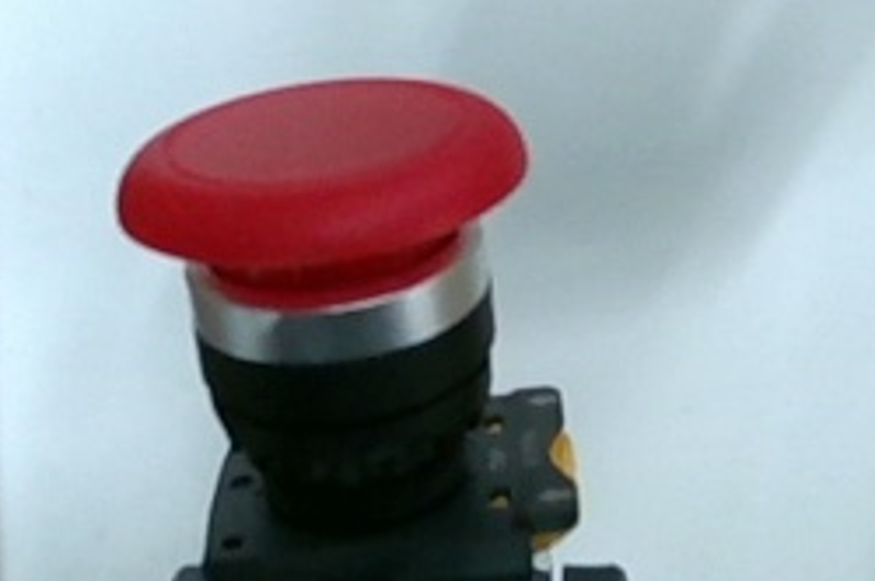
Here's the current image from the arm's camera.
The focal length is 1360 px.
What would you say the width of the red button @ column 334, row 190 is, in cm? Around 3.7 centimetres.
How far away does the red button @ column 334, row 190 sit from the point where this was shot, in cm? Around 12.0 centimetres.
